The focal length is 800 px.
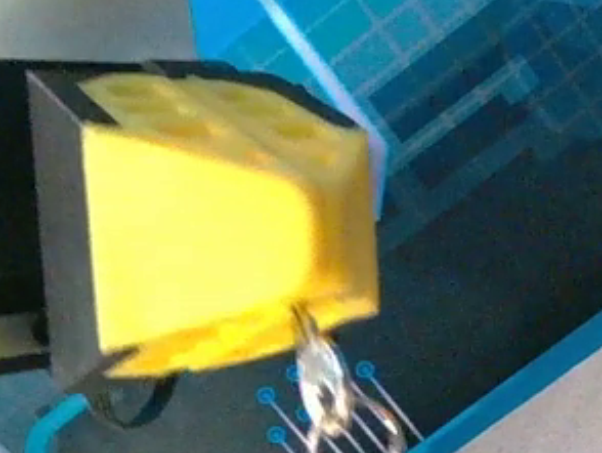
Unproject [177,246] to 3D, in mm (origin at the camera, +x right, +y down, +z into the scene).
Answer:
(-17, 3, 116)

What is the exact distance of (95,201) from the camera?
11.9 cm

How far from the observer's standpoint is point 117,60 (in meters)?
0.179

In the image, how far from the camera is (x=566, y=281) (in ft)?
2.497

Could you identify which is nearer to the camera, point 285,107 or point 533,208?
point 285,107

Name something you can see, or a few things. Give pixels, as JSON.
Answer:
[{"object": "key", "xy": [320, 376]}]

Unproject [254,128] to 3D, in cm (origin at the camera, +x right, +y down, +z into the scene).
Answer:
(-0.7, -1.6, 13.3)

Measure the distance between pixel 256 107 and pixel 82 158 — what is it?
39 millimetres

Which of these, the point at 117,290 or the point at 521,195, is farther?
the point at 521,195

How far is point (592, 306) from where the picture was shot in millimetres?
766

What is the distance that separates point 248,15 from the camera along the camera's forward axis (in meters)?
0.714

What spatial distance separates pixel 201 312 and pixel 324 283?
18 mm

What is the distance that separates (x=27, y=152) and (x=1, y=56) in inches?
0.85

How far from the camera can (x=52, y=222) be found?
0.141m

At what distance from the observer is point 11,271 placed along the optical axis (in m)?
0.167

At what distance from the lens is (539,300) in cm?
76.5

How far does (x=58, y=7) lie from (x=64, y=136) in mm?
54

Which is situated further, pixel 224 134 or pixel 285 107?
pixel 285 107
